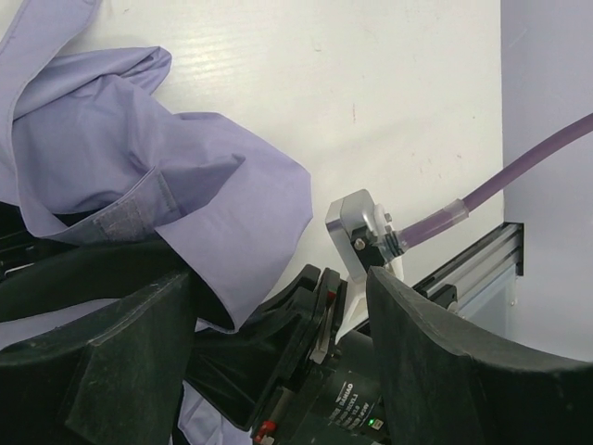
Between the point at [82, 21] and the point at [380, 158], what's the distance, in inches? 11.0 in
Which one is more distant from the lens: the point at [82, 21] or the point at [422, 104]? the point at [422, 104]
Depth reading at the point at [380, 158], in inches? 16.0 in
Please report the distance between the lens and the point at [80, 408]. (Unit: inches) 2.7 in
Does the camera see the point at [12, 157] from a shorter distance than the point at [498, 57]? yep
Tell me the distance from the viewpoint to the point at [0, 191]. (Unit: inches) 6.5 in
